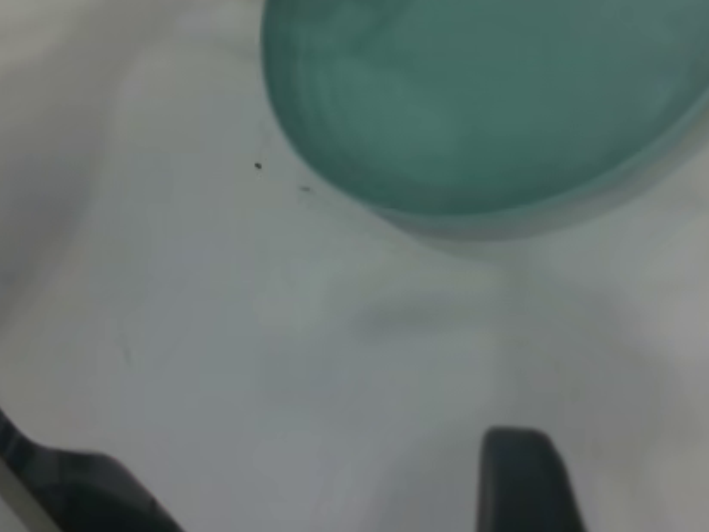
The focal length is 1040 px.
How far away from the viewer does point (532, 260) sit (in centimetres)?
38.0

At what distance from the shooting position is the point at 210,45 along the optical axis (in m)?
0.488

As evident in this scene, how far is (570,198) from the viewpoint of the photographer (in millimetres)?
372

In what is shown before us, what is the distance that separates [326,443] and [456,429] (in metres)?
0.053

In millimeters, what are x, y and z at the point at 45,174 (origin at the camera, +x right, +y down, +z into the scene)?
(-154, -46, 516)

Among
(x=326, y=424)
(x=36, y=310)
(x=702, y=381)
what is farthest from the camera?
(x=36, y=310)

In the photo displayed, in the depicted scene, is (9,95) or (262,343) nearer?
(262,343)

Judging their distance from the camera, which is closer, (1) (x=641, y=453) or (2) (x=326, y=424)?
(1) (x=641, y=453)

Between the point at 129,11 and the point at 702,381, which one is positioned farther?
the point at 129,11

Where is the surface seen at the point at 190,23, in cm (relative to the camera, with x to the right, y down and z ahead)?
(-7.9, -11.7, 49.9)

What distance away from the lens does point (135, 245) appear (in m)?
0.473

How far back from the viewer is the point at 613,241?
1.208ft

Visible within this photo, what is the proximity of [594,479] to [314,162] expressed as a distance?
0.162 m

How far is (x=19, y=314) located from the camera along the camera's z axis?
495 millimetres

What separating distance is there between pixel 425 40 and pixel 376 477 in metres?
0.175

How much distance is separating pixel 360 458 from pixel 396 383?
0.101 ft

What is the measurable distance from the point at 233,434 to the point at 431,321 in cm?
9.4

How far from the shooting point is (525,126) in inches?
15.51

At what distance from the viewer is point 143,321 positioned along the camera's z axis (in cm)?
45.8

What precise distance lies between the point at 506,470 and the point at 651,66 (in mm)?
294

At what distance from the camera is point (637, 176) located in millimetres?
371

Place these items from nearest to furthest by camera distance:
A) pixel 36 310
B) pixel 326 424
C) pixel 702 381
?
pixel 702 381, pixel 326 424, pixel 36 310

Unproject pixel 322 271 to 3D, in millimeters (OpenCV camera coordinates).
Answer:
(-13, 2, 421)
